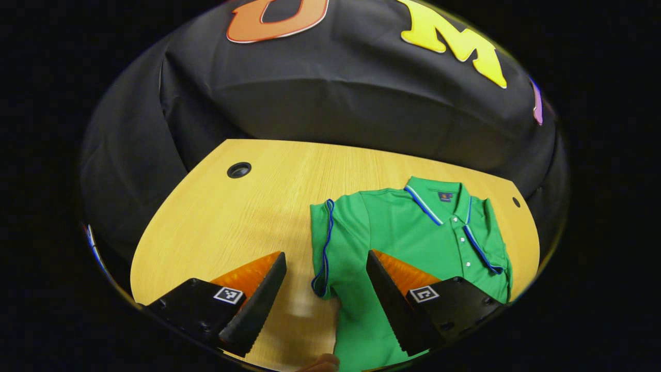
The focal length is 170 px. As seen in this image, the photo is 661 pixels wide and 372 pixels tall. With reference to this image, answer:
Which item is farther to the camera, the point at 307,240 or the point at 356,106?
the point at 356,106

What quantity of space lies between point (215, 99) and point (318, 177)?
1.234ft

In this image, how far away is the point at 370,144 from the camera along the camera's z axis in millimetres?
388

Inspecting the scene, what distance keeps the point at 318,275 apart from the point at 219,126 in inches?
19.34

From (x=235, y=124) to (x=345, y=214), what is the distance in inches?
15.55

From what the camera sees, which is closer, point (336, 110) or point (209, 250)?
point (209, 250)

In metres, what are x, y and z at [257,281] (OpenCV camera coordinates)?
(-0.049, 0.072, 0.089)

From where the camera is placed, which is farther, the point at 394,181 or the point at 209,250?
the point at 394,181

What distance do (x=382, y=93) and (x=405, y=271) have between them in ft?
1.188

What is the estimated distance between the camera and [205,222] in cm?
20.6

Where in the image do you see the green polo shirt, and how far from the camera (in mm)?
(403, 232), 219 mm

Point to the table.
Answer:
(217,217)

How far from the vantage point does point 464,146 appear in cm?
33.6

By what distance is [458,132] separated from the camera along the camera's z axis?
31.1 cm

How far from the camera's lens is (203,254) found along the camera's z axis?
6.52 inches

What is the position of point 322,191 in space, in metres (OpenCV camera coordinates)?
(-0.012, 0.003, 0.278)

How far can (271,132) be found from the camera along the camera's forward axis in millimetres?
386

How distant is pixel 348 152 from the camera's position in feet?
1.243

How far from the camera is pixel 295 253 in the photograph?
0.191 meters
